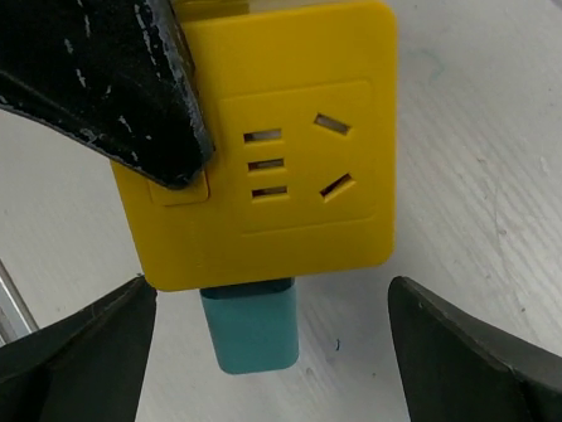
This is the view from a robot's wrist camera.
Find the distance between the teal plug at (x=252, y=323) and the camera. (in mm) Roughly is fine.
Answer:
~135 mm.
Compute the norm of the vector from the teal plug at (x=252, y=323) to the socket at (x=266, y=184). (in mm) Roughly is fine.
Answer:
~48 mm.
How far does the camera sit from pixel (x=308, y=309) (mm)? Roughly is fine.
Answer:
~217 mm.
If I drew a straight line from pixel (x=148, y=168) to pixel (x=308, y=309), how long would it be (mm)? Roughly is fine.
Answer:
~139 mm.
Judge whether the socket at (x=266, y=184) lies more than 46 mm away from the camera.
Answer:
Yes.
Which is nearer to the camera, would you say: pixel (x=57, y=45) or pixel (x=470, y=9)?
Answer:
Pixel (x=57, y=45).
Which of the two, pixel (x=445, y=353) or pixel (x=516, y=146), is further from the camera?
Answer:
Pixel (x=516, y=146).
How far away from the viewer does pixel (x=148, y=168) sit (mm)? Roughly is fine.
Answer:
~94 mm.
